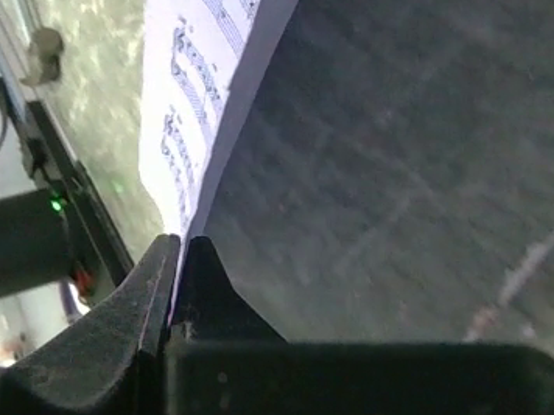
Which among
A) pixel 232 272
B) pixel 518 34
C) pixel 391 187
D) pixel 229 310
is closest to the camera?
pixel 229 310

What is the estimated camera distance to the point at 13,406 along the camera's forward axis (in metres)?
0.035

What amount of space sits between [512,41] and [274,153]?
9.8 centimetres

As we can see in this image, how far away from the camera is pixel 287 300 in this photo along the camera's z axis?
238 millimetres

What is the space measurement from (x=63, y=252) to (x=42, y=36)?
0.134 meters

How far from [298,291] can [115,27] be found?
16.3 centimetres

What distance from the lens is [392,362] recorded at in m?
0.035

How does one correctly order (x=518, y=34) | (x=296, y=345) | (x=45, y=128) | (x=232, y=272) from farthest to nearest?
(x=45, y=128) > (x=232, y=272) > (x=518, y=34) > (x=296, y=345)

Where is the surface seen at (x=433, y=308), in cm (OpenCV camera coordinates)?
(3.9, 2.5, 17.5)

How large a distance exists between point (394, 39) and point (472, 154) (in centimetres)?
3.3

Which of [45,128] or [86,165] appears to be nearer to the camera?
[86,165]

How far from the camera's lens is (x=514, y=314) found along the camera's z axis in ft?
0.504

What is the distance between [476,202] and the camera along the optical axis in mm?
154

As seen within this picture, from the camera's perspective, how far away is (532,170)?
139 millimetres

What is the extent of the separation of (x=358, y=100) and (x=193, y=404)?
0.151 meters

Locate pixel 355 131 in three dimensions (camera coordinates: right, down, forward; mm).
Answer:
(20, -21, 182)

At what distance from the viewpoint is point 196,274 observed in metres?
0.113

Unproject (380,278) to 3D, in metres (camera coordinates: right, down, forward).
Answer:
(0.028, 0.019, 0.191)

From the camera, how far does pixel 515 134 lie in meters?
0.140

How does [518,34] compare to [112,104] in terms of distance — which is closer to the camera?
[518,34]

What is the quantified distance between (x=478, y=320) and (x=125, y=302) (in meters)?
0.094

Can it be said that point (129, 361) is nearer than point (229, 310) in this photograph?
Yes

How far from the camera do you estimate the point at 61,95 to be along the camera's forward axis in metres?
0.419
